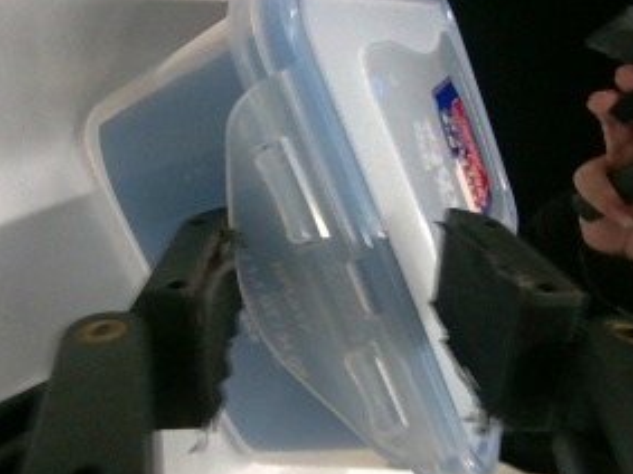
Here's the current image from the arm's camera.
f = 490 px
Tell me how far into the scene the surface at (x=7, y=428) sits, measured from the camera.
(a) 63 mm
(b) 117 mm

a

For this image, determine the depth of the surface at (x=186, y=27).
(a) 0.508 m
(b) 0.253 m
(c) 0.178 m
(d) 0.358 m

c

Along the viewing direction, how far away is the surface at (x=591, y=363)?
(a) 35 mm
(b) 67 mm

b

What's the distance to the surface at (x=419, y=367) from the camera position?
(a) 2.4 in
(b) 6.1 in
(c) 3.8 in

c

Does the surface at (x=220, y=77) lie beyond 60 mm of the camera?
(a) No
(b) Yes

b

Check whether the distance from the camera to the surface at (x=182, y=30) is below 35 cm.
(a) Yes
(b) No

a

